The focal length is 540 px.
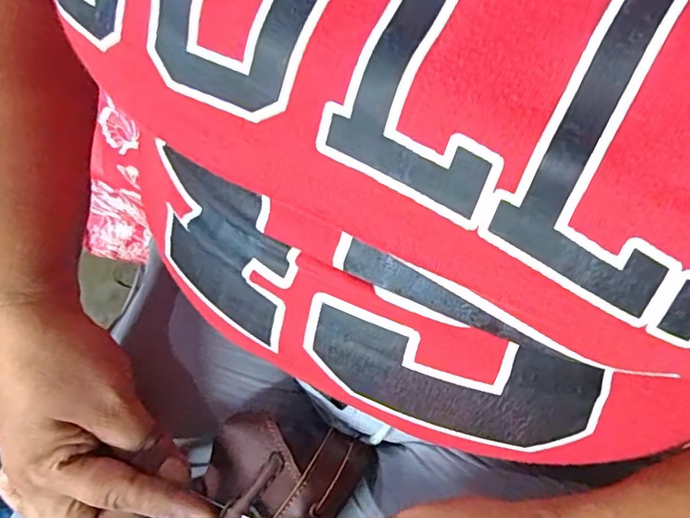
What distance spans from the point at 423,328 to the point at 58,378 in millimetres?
167

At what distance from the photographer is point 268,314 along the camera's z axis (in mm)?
215

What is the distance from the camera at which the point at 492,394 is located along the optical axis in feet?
0.623

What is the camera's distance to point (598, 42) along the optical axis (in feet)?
0.394

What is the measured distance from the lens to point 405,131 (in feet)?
0.448

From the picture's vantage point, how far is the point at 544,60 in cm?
12.4

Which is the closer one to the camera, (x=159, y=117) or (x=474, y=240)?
(x=474, y=240)

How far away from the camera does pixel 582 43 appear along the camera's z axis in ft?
0.399

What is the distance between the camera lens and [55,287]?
269mm

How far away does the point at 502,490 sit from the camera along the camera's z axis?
0.839ft

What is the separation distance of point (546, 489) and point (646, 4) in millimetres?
223

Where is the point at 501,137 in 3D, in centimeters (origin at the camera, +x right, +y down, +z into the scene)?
(3.7, -2.7, 12.7)

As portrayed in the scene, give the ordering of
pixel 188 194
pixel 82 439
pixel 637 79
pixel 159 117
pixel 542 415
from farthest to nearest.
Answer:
pixel 82 439
pixel 188 194
pixel 542 415
pixel 159 117
pixel 637 79

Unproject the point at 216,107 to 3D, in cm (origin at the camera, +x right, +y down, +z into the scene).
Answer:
(-3.4, -4.0, 15.7)

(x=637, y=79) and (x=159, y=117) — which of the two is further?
(x=159, y=117)

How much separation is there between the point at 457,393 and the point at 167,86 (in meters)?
0.137

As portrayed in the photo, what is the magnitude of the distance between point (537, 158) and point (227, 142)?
86 millimetres

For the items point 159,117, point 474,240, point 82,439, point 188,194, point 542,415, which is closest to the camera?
point 474,240

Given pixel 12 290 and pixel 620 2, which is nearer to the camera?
pixel 620 2

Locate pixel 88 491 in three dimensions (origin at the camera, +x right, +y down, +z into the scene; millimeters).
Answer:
(-113, 104, 239)

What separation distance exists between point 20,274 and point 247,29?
0.178 meters

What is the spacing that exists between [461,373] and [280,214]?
3.32 inches

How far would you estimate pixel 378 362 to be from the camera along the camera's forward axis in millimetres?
199
